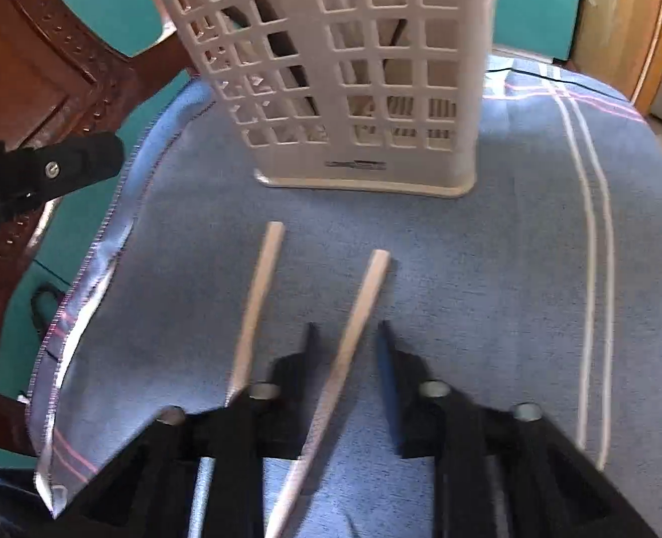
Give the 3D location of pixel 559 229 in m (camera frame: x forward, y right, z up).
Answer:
(0.125, 0.116, 0.019)

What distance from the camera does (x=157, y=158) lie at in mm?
206

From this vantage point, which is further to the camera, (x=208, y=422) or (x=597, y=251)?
(x=597, y=251)

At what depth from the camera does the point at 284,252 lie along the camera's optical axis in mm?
157

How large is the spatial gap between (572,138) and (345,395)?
20.2cm

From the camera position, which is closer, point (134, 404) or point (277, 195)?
point (134, 404)

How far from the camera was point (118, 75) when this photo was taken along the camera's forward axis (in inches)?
5.87

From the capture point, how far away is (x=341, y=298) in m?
0.140

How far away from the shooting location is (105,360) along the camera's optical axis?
14.5cm

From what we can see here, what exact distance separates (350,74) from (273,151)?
0.067 m

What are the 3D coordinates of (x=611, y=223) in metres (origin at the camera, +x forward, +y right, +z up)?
(0.114, 0.151, 0.023)

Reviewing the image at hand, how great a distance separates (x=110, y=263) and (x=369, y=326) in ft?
0.583

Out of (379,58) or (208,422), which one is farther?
(379,58)

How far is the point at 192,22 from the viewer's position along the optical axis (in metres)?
0.091

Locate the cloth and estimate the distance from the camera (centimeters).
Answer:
[529,279], 12.1 centimeters

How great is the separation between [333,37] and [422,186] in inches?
3.55

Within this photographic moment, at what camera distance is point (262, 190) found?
0.182 metres

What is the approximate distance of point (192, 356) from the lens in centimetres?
14.0
